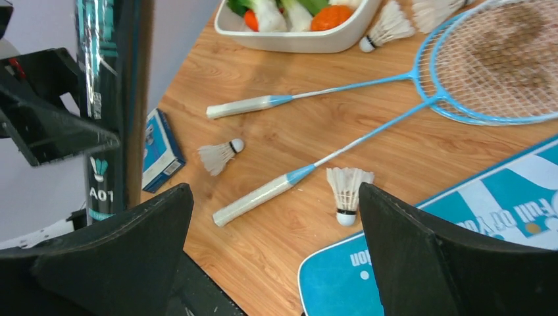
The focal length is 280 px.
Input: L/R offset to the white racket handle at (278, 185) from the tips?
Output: Right: 0.8 cm.
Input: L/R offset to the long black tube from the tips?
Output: Left: 13.4 cm.
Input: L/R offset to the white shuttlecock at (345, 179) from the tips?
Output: Right: 10.0 cm.
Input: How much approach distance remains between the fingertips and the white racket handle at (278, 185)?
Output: 17.7 cm.
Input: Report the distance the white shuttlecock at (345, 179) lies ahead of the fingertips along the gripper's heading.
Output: 14.2 cm.
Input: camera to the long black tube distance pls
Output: 24.0 cm.
